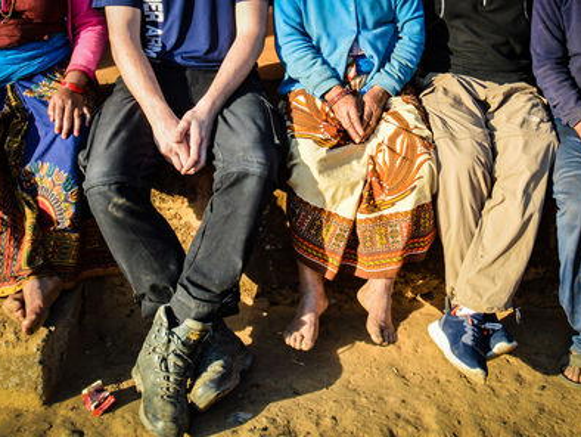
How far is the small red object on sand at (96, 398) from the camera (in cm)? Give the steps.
Endpoints: (87, 386), (107, 410)
Physical size ≈ 13.0 cm
Size in pixels = √((107 − 87)² + (410 − 386)²) = 31 px
Focal length ≈ 520 px
Depth = focal length × physical size ÷ size in pixels = 520 × 13.0 ÷ 31 = 218.1 cm
